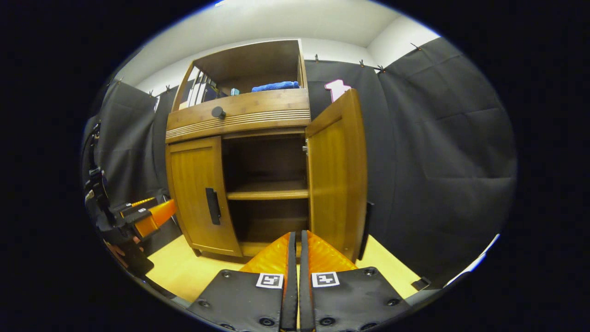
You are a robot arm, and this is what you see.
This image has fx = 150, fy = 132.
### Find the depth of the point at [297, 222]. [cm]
86.3 centimeters or so.

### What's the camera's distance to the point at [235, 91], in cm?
It's roughly 66.9 centimeters from the lens.

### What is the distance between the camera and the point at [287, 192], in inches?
It's 20.7 inches away.

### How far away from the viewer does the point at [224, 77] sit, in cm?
About 72.4 centimeters from the camera.

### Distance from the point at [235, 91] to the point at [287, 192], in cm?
Around 68.2 centimeters, point to point.

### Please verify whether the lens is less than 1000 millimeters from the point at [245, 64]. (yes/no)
yes

